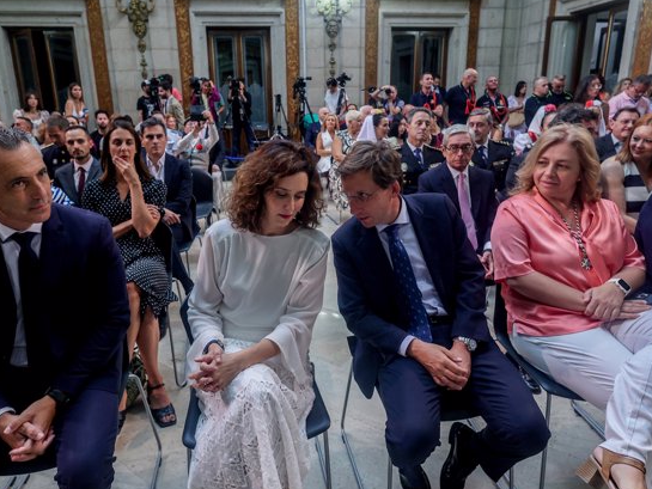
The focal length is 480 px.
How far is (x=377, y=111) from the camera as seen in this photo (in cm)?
571

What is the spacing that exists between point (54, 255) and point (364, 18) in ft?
28.5

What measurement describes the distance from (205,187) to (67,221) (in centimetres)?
251

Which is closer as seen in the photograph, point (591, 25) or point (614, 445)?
point (614, 445)

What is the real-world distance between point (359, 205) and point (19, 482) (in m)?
1.73

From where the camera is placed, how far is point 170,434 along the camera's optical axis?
7.12 ft

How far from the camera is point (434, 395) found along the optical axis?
5.16 feet

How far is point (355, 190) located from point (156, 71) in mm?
8186

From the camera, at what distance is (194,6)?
8489 mm

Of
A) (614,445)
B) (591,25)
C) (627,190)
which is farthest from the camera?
(591,25)

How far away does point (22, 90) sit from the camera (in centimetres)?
888

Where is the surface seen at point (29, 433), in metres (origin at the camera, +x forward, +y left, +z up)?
(1.34, 0.83, -0.53)

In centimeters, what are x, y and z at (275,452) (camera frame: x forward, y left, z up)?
(141, 15, -62)

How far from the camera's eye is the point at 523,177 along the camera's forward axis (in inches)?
76.9

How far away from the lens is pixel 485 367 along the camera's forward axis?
1.63 m

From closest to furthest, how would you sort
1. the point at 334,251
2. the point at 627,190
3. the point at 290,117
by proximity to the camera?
the point at 334,251
the point at 627,190
the point at 290,117

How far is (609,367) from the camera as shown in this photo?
1527 millimetres

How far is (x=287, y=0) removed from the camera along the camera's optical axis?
870 cm

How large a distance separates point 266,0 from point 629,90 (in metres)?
6.21

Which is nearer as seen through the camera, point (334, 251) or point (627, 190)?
point (334, 251)

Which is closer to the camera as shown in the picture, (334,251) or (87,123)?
(334,251)

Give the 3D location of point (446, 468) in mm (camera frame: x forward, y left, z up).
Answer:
(1757, -447, -827)

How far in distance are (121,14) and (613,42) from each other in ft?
26.4
